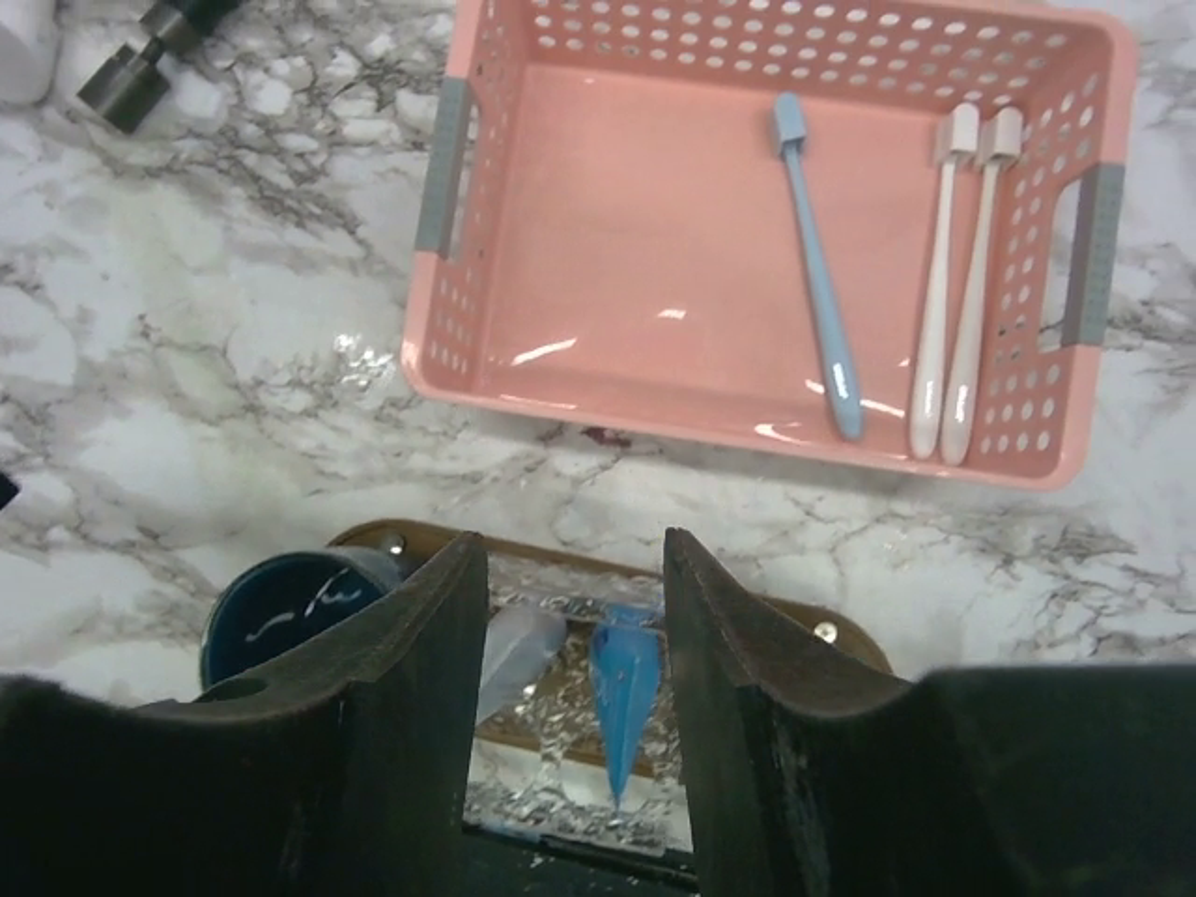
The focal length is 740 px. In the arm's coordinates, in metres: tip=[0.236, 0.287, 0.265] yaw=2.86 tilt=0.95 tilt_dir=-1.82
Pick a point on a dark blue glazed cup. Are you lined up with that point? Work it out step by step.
Dark blue glazed cup: pixel (301, 593)
Going straight down, the gripper lands at: (622, 529)
Offset right in the image: about -0.149 m
Offset up in the image: about -0.027 m
Image right, in the arm's axes = (cos(yaw), sin(yaw)) = (cos(2.86), sin(2.86)) = (-0.961, 0.278)
Image up, in the arm's axes = (-sin(yaw), cos(yaw)) = (-0.278, -0.961)
Move = offset right * image right + offset up * image up = -0.149 * (-0.961, 0.278) + (-0.027) * (-0.278, -0.961) = (0.151, -0.015) m
Goal = tip + move = (0.236, 0.287) + (0.151, -0.015) = (0.387, 0.272) m
Length of the move = sqrt(0.151^2 + (-0.015)^2) = 0.152 m
Lined up (within 0.02 m)? 0.152 >= 0.02, so no
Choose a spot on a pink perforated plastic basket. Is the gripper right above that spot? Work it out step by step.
Pink perforated plastic basket: pixel (608, 279)
Going straight down, the gripper lands at: (622, 529)
Offset right in the image: about -0.005 m
Offset up in the image: about 0.135 m
Image right, in the arm's axes = (cos(yaw), sin(yaw)) = (cos(2.86), sin(2.86)) = (-0.961, 0.278)
Image up, in the arm's axes = (-sin(yaw), cos(yaw)) = (-0.278, -0.961)
Move = offset right * image right + offset up * image up = -0.005 * (-0.961, 0.278) + 0.135 * (-0.278, -0.961) = (-0.033, -0.131) m
Goal = tip + move = (0.236, 0.287) + (-0.033, -0.131) = (0.203, 0.156) m
Length of the move = sqrt((-0.033)^2 + (-0.131)^2) = 0.135 m
Lined up (within 0.02 m)? 0.135 >= 0.02, so no
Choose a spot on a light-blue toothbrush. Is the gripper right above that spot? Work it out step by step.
Light-blue toothbrush: pixel (787, 113)
Going straight down, the gripper lands at: (622, 529)
Offset right in the image: about 0.091 m
Offset up in the image: about 0.213 m
Image right, in the arm's axes = (cos(yaw), sin(yaw)) = (cos(2.86), sin(2.86)) = (-0.961, 0.278)
Image up, in the arm's axes = (-sin(yaw), cos(yaw)) = (-0.278, -0.961)
Move = offset right * image right + offset up * image up = 0.091 * (-0.961, 0.278) + 0.213 * (-0.278, -0.961) = (-0.147, -0.179) m
Goal = tip + move = (0.236, 0.287) + (-0.147, -0.179) = (0.089, 0.108) m
Length of the move = sqrt((-0.147)^2 + (-0.179)^2) = 0.232 m
Lined up (within 0.02 m)? 0.232 >= 0.02, so no
